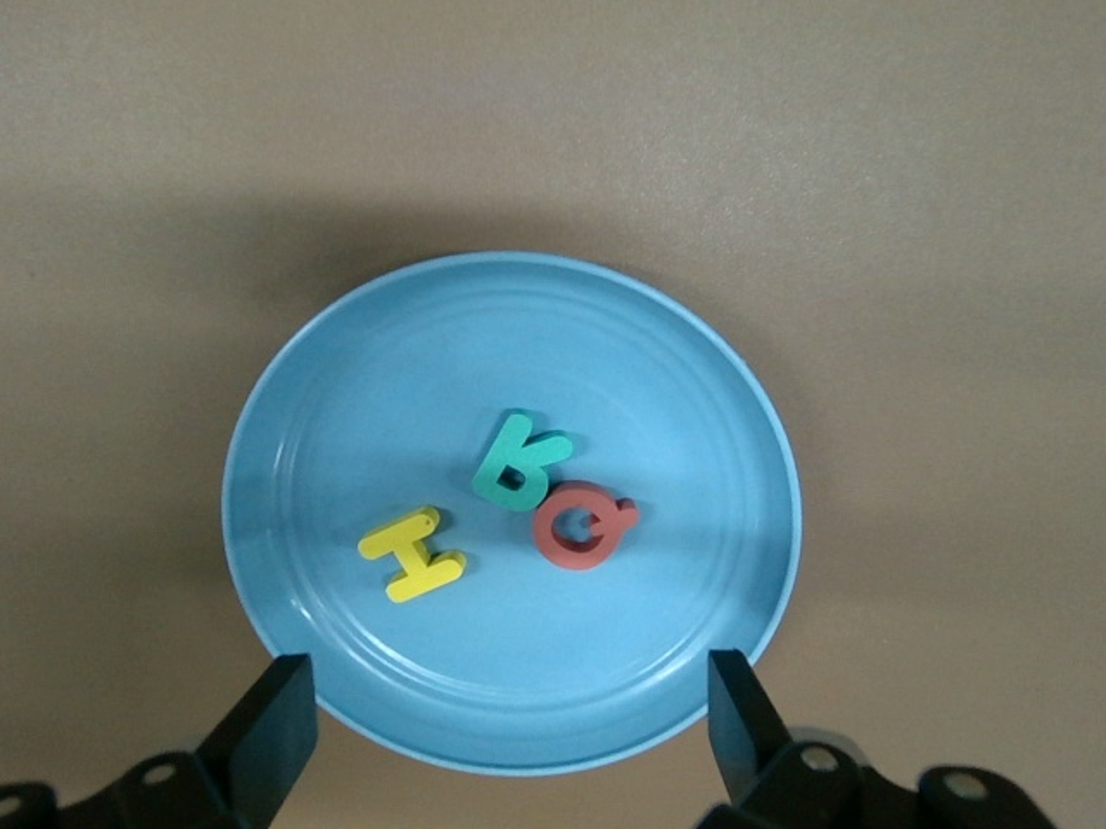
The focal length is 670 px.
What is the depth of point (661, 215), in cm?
21.8
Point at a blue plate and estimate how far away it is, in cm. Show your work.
Position in the image: (294, 434)
Edges: (222, 515), (800, 515)
Span in the image = 800 - 222 = 578 px
True span: about 19.3 cm
Depth = focal length * true span / span in the image = 670 * 19.3 / 578 = 22.4 cm
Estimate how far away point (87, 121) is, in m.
0.214
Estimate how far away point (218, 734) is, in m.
0.115
